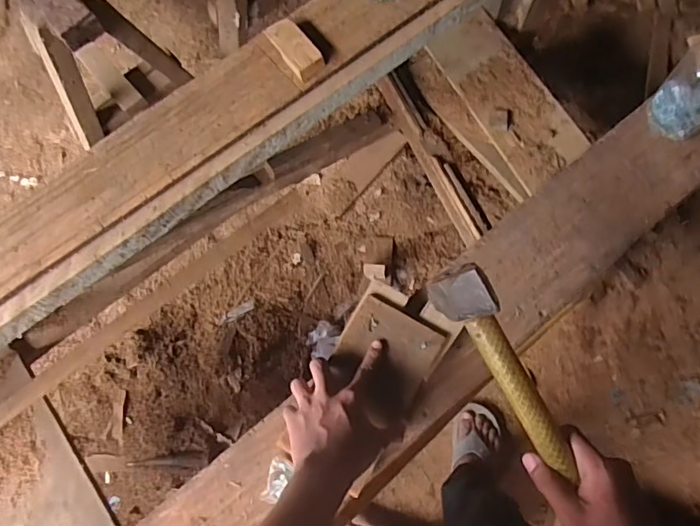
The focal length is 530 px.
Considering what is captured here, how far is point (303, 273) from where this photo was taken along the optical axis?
56.06 inches

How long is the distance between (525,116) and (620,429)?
839 millimetres

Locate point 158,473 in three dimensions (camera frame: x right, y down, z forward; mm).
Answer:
(-478, 524, 1317)

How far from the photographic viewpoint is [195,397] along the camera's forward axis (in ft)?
4.499

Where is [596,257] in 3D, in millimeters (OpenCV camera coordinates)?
(326, -8, 692)

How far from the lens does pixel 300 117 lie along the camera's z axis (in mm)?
809

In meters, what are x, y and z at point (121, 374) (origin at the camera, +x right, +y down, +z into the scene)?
(-0.600, 0.293, 1.385)

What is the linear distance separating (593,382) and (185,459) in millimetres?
1058

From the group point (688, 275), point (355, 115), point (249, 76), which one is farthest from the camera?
point (688, 275)

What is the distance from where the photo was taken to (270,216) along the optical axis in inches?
43.44

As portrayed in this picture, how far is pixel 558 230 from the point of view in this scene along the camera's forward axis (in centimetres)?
70.7

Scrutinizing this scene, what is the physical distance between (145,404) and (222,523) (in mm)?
823

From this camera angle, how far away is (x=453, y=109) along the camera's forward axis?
1.030m

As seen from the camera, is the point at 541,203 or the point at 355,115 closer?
the point at 541,203

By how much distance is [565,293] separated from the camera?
684 millimetres

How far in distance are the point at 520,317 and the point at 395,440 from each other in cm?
22.4

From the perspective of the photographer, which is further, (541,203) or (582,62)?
(582,62)

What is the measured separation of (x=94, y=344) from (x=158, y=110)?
0.491 metres

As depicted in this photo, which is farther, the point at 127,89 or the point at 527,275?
the point at 127,89

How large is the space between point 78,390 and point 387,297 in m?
1.077

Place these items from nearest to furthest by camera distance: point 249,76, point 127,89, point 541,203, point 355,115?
point 541,203
point 249,76
point 355,115
point 127,89

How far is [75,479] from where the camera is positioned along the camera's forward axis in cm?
91.8

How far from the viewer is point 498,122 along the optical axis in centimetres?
100.3
